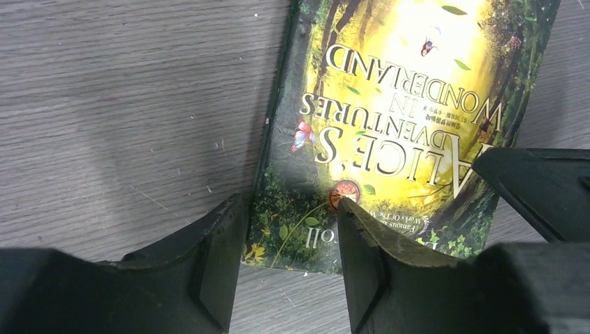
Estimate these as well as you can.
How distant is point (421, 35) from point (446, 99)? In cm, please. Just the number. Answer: 3.6
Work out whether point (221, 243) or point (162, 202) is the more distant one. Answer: point (162, 202)
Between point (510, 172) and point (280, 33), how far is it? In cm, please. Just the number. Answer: 12.0
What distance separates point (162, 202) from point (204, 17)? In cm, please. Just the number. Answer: 8.8
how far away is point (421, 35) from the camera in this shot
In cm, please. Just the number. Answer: 15.3
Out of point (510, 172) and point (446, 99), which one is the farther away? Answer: point (446, 99)
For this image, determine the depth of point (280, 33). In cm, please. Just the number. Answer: 14.4
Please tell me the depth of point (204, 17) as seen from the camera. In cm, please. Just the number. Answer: 13.4
